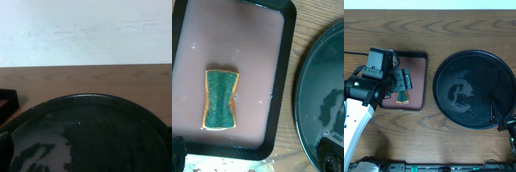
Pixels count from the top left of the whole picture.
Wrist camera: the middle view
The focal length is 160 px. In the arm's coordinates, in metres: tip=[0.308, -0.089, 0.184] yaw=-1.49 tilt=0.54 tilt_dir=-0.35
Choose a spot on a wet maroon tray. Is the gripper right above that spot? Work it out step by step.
Wet maroon tray: at (180, 68)
Spot straight below the gripper: (225, 112)
Error right in the image ≈ -0.071 m
Error up in the image ≈ 0.070 m
Image right, in the arm's axes = (cos(yaw), sin(yaw)) = (cos(-1.49), sin(-1.49)) = (0.081, -0.997)
Image up, in the arm's axes = (-sin(yaw), cos(yaw)) = (0.997, 0.081)
Move = error right × image right + error up × image up = -0.071 × (0.081, -0.997) + 0.070 × (0.997, 0.081) = (0.064, 0.076) m
Target = tip + move = (0.308, -0.089) + (0.064, 0.076) = (0.372, -0.013) m
Length of the move = √(0.064² + 0.076²) = 0.099 m
Lined up (within 0.02 m)? 0.099 ≥ 0.02, so no
